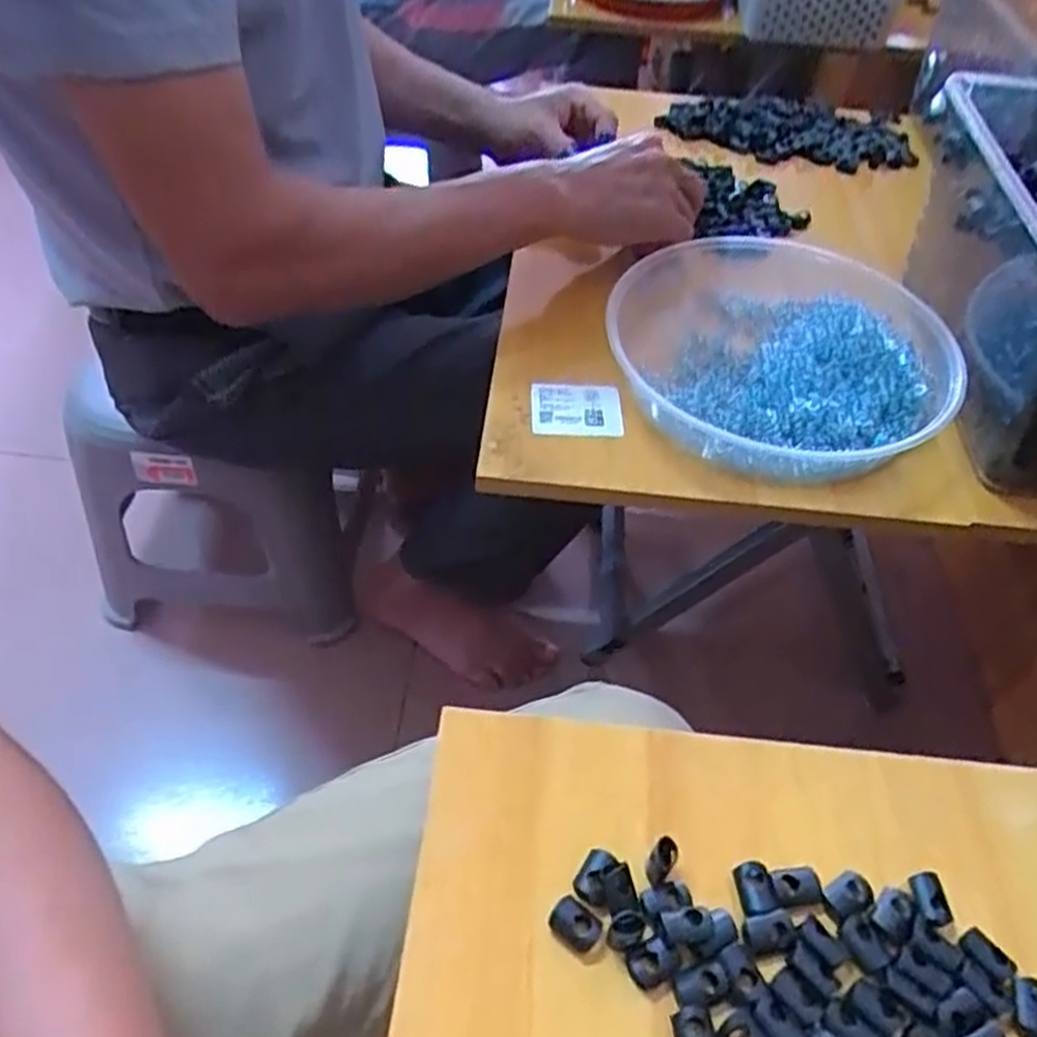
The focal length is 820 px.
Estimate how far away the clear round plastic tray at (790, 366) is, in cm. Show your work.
Opposite edges: (609, 298), (957, 414)
Actual size ≈ 25.7 cm
Size in the image = √((957 − 609)² + (414 − 298)²) = 367 px
Distance from the camera = focal length × actual size ÷ size in the image = 820 × 25.7 ÷ 367 = 57.4 cm
